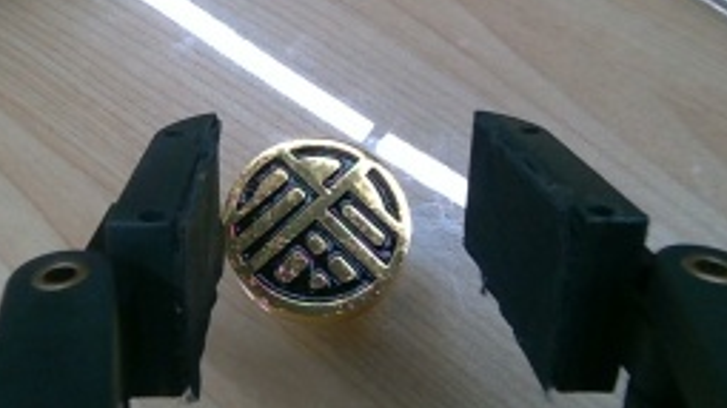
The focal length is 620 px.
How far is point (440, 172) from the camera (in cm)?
14.2
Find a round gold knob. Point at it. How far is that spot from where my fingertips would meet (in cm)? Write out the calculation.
Where the fingertips would meet: pixel (341, 152), depth ≈ 11.2 cm
Round gold knob: pixel (317, 218), depth ≈ 10.4 cm
Forward = object depth − fingertip depth = 10.4 − 11.2 = -0.8 cm
Right of the fingertips ≈ -0.5 cm
Down from the fingertips ≈ 1.0 cm
Total distance = √(forward² + right² + down²) = √((-0.8)² + (-0.5)² + 1.0²) = 1.4 cm
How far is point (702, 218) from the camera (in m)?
0.133
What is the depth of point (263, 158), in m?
0.112
